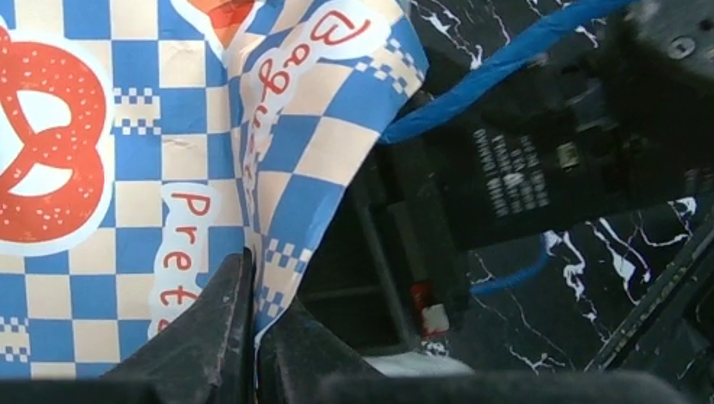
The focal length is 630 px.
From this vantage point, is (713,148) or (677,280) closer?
(713,148)

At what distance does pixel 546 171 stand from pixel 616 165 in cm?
2.0

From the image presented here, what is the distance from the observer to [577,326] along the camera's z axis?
0.445 m

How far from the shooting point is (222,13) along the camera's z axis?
0.506ft

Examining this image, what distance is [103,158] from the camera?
0.159m

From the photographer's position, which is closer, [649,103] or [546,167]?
[649,103]

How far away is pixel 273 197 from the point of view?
0.375ft

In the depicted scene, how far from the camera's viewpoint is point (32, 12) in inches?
6.26

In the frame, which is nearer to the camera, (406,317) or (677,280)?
(406,317)

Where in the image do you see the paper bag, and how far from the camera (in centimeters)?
(35,126), 16.1 centimeters

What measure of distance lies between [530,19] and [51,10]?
391 millimetres

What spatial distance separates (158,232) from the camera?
0.517 feet

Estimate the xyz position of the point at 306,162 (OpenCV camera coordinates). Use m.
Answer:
(-0.010, -0.007, 0.114)

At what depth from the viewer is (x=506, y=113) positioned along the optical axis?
204 mm

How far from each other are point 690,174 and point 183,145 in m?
0.153

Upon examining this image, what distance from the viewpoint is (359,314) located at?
0.217 m

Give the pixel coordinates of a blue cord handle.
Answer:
[587, 5]

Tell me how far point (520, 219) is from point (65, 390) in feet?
0.634

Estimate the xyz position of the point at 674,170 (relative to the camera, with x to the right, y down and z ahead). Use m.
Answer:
(0.095, -0.010, 0.205)
